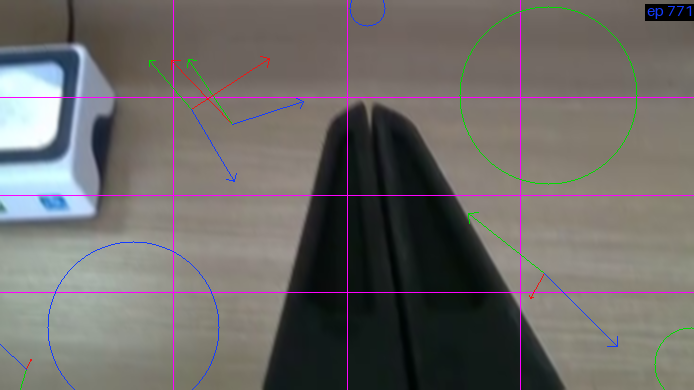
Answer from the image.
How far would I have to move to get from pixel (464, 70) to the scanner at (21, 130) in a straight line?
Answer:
13.4 in
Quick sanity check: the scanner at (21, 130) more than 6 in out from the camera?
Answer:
Yep
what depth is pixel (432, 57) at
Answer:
20.1 in
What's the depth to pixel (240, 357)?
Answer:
15.5 in
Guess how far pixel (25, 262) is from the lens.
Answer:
16.5 in
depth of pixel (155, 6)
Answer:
21.0 in
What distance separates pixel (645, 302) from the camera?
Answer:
16.7 in
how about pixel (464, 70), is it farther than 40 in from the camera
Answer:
Nope
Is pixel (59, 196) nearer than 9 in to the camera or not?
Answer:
Nope
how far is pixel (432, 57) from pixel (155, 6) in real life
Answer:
9.8 in
